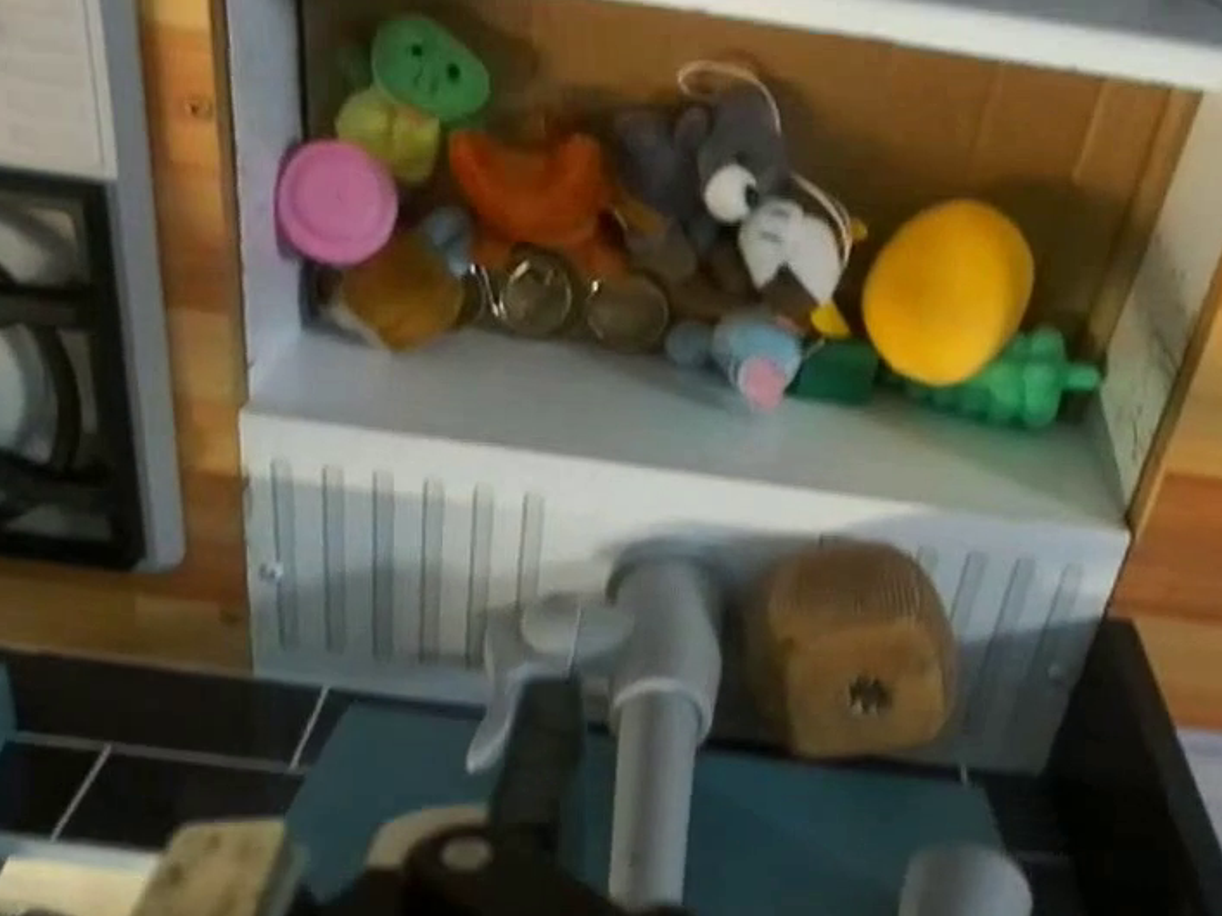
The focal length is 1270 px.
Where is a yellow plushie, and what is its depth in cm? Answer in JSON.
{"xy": [953, 265], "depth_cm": 45.6}
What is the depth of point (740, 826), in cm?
42.2
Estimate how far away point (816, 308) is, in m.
0.474
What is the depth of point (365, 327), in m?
0.487
